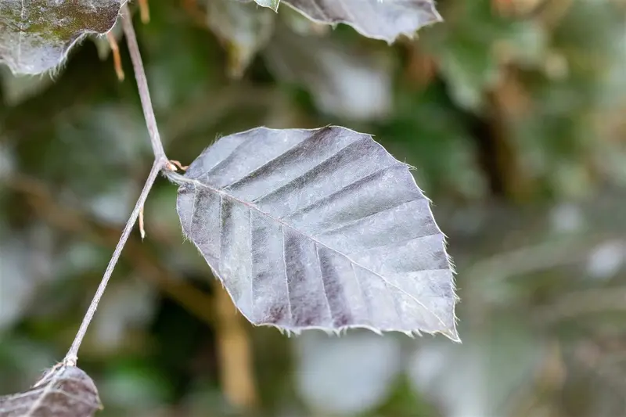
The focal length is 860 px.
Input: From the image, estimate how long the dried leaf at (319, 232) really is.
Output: About 65mm
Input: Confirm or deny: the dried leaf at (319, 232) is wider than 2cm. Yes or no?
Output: Yes
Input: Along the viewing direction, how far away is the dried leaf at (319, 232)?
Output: About 182mm
